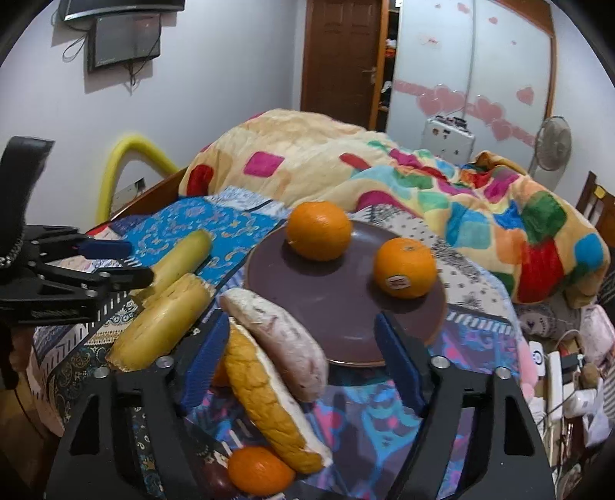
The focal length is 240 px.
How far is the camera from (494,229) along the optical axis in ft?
1.334

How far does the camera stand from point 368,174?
0.465 metres

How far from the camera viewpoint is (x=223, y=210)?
325 mm

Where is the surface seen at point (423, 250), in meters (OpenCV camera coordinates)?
(0.112, -0.004, 0.197)

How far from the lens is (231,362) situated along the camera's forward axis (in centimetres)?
11.1

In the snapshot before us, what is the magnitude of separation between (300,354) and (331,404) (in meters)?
0.055

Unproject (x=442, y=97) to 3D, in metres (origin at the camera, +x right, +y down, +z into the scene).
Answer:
(1.110, -1.238, 1.305)

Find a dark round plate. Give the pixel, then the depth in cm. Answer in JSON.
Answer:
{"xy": [346, 308], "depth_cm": 20.4}

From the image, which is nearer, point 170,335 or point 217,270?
point 170,335

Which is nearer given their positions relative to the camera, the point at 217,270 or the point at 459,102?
the point at 217,270

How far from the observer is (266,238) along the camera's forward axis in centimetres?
25.3

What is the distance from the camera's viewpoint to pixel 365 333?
181 mm

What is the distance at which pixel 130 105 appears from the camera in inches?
31.11

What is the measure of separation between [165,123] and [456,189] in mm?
1449

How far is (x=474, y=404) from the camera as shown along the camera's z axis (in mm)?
52

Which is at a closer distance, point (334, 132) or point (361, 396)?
point (361, 396)

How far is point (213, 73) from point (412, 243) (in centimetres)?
173.7

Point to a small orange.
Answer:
[260,471]

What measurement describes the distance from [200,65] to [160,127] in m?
0.516
